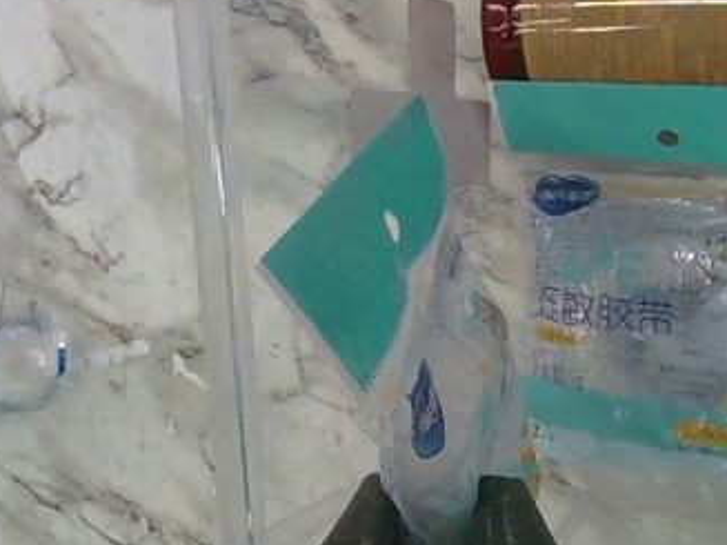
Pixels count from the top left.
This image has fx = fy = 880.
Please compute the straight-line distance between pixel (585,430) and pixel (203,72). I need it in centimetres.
approx 17.1 cm
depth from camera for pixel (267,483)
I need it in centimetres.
31.9 cm.
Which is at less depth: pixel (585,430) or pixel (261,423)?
That would be pixel (585,430).
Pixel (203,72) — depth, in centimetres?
29.9 cm or so.
